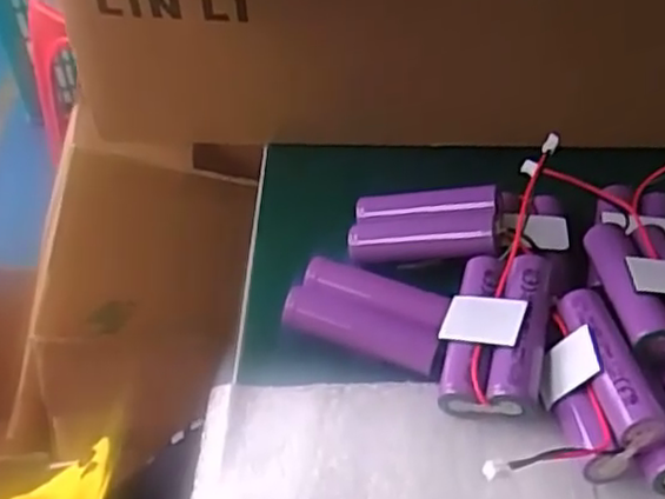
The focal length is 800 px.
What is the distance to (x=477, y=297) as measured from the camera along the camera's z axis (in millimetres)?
309

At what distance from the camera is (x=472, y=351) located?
0.965ft

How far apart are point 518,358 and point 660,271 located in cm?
7.2

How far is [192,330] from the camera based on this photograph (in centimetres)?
66.2

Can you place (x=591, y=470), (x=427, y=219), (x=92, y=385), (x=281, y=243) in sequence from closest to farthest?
(x=591, y=470), (x=427, y=219), (x=281, y=243), (x=92, y=385)

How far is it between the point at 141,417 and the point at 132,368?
4.7cm

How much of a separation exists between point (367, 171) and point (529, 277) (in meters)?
0.150

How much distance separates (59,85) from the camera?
4.879 feet

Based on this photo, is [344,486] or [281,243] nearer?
[344,486]

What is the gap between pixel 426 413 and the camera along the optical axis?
29.6 cm

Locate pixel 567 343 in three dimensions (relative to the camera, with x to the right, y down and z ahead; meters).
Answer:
(0.087, 0.035, 0.292)

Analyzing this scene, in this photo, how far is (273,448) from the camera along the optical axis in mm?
296

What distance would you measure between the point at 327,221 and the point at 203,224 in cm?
16.2

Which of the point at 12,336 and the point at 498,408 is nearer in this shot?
the point at 498,408

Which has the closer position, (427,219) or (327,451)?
(327,451)

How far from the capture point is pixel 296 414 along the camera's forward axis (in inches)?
12.00

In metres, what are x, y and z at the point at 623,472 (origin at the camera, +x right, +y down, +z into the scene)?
(0.101, 0.077, 0.273)

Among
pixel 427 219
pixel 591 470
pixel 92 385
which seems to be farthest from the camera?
pixel 92 385

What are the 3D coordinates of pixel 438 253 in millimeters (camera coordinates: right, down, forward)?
(46, 2, 345)

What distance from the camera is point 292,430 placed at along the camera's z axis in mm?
301

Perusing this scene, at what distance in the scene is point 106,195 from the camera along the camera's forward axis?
1.909 ft

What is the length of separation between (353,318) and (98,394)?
16.64 inches
